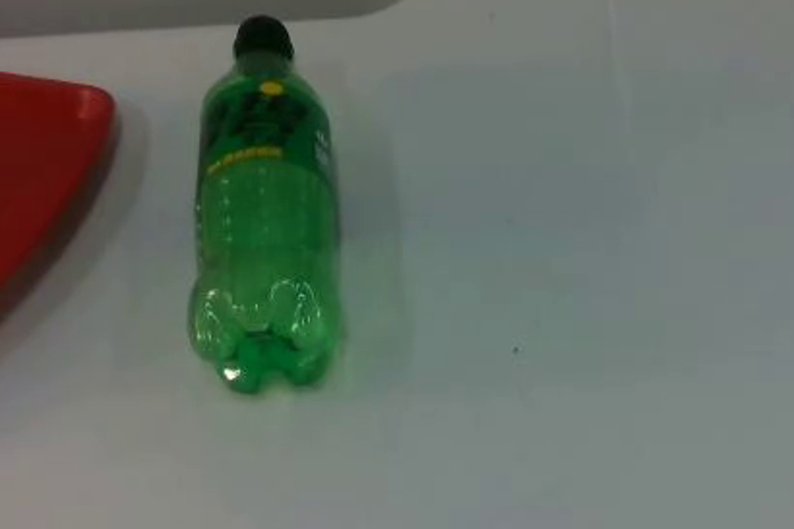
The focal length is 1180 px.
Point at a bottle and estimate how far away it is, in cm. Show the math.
Position in the image: (264, 309)
Edges: (196, 204), (334, 204)
Apparent size = 334 - 196 = 138 px
Real size: about 6.0 cm
Distance from the camera = focal length * real size / apparent size = 1180 * 6.0 / 138 = 51.3 cm
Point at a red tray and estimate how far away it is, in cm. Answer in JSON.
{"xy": [14, 144], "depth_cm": 63.3}
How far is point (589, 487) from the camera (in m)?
0.477
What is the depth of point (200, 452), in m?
0.498
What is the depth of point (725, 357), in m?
0.520
